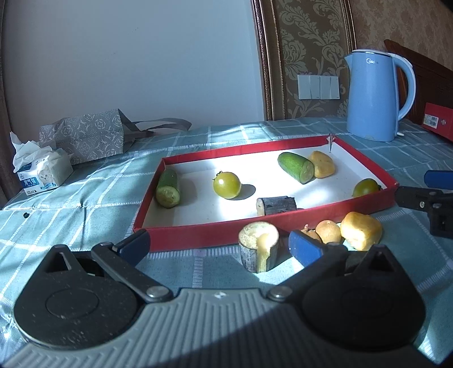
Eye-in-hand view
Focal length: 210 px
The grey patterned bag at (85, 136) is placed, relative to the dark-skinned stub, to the left in this shot.
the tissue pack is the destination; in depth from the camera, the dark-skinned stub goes farther
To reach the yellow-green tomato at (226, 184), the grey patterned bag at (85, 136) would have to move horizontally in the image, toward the right.
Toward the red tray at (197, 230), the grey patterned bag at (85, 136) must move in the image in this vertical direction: down.
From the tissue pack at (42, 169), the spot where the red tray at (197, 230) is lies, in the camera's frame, 38.3 centimetres right, 6.8 centimetres down and 16.7 centimetres back.
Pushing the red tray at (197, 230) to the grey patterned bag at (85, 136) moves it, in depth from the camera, farther
